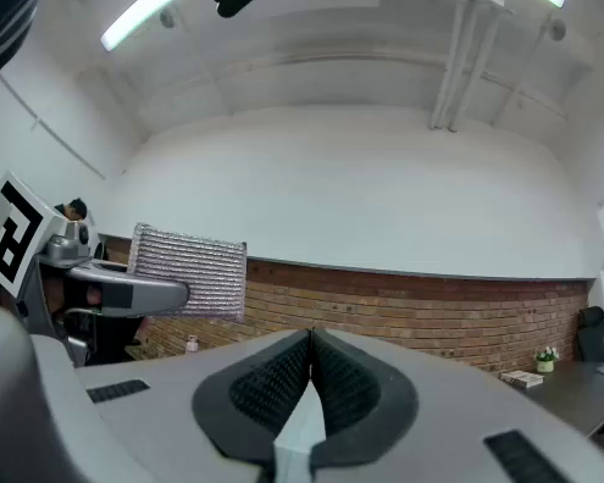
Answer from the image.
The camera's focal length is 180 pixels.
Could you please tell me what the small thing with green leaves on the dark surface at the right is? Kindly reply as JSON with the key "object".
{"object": "potted plant"}
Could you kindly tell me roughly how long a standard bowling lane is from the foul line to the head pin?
It is about 18.3 metres, or 60 feet, long.
Which object, the spot at (406, 160) or the spot at (431, 314), has more distance to the camera?
the spot at (406, 160)
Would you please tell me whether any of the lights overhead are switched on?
Yes, they are on.
What's the depth to the spot at (355, 177)?
about 124.7 cm
How far does the camera sit from the spot at (189, 272)?
about 17.1 cm
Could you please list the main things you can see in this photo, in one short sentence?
I can see gripper jaws, a silvery ribbed sheet, a black-and-white marker, a brick wall, a potted plant and ceiling lights.
Please report the distance between the lens and the spot at (323, 248).
about 109.8 cm
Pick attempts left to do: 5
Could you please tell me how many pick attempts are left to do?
5 pick attempts
